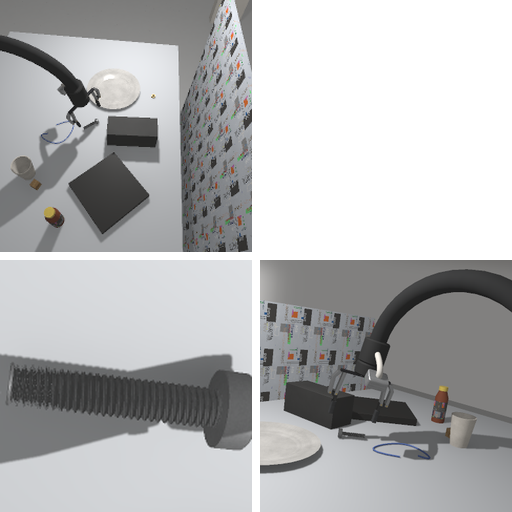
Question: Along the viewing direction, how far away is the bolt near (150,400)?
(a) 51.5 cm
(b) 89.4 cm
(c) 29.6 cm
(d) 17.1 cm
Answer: d

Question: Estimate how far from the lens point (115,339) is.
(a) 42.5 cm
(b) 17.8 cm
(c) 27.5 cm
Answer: b

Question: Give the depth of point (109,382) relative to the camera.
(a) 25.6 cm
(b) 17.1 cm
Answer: b

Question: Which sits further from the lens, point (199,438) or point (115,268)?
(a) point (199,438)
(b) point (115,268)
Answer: a

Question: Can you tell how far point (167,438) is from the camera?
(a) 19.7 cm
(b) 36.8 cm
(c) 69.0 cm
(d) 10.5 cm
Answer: a

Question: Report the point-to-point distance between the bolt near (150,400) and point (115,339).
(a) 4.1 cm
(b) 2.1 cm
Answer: b

